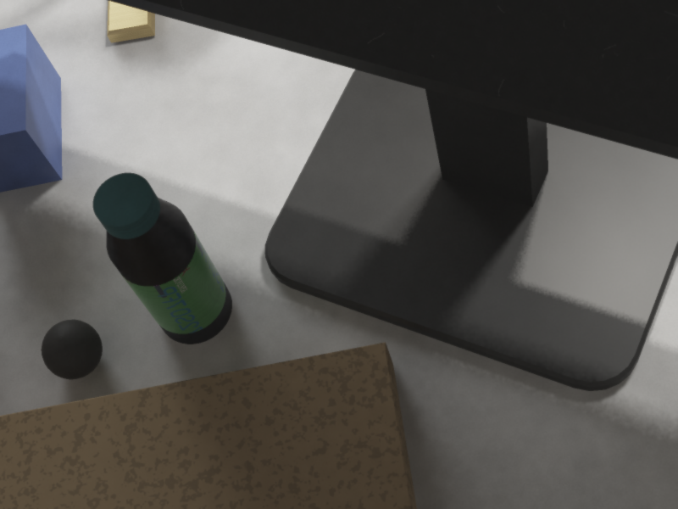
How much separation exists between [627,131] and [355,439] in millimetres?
202

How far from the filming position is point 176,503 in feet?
1.99

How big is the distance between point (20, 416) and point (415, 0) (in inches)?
12.10

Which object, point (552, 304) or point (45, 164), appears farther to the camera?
point (45, 164)

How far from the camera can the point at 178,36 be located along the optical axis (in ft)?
2.59

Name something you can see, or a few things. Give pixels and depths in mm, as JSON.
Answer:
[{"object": "ball", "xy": [71, 349], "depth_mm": 659}, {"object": "bottle", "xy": [162, 260], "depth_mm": 602}]

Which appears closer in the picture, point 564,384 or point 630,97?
point 630,97

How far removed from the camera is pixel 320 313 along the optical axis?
0.68 metres

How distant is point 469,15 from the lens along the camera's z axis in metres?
0.52

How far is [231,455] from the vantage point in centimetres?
61.4

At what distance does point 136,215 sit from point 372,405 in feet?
0.50

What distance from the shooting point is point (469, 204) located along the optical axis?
682mm

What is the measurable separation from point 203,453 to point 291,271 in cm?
12.1

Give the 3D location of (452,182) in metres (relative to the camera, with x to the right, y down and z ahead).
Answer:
(0.065, -0.041, 0.691)

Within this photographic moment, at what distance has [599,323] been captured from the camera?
0.64 meters

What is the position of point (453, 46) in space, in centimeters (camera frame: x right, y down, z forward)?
(5.3, -9.5, 55.0)

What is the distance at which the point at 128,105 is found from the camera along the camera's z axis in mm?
770

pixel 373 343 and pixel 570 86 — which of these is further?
pixel 373 343
